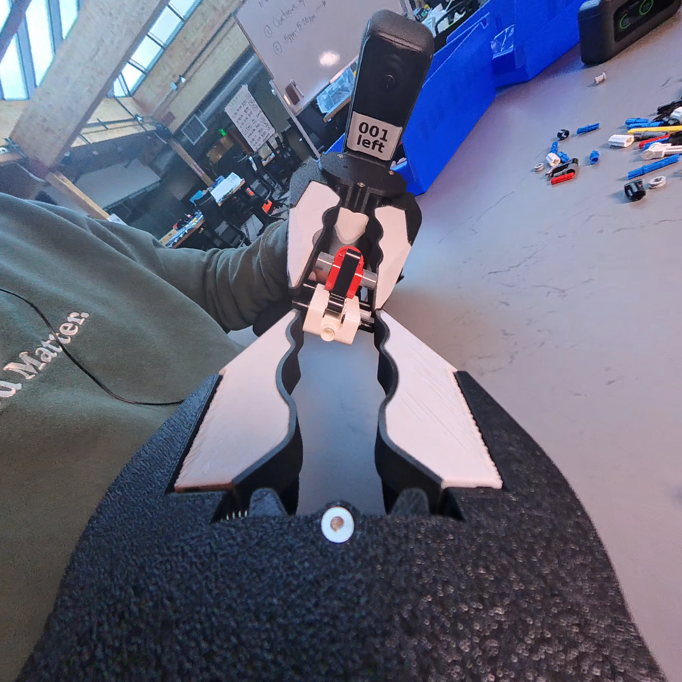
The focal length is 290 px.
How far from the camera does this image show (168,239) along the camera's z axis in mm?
3749

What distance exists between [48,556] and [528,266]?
0.35 m

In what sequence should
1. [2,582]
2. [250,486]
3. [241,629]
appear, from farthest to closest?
[2,582], [250,486], [241,629]

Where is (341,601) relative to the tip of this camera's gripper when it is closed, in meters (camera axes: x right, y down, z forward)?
(0.000, 0.053, -0.110)

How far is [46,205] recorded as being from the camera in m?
0.31

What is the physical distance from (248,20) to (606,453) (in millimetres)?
2697

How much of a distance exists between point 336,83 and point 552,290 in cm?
299.3

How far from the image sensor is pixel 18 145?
4100mm

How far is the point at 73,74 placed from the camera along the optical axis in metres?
3.73

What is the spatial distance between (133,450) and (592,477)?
263mm

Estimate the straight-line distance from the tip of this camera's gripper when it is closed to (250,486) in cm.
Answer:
10.2

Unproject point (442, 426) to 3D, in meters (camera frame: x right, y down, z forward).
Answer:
(0.027, 0.022, 0.075)

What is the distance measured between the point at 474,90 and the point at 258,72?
19.849 ft

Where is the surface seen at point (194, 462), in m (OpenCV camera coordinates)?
(-0.034, 0.028, 0.066)

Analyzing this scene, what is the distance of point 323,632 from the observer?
0.132 feet

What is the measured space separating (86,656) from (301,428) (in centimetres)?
20.8

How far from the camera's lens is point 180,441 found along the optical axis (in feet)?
0.23

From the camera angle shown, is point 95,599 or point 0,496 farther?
point 0,496

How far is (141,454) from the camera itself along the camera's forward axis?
6.8cm

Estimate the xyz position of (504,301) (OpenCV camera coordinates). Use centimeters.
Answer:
(11.5, -2.8, 20.2)

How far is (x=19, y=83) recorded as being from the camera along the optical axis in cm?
418.8

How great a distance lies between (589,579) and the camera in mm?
48

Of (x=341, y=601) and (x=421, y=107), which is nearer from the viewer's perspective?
(x=341, y=601)

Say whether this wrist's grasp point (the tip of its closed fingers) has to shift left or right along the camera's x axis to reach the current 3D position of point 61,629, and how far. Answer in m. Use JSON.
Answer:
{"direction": "left", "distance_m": 0.042}

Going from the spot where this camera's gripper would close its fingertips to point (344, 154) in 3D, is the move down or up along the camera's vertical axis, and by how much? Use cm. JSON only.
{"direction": "up", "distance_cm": 14.2}

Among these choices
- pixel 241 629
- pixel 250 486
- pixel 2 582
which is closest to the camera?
pixel 241 629
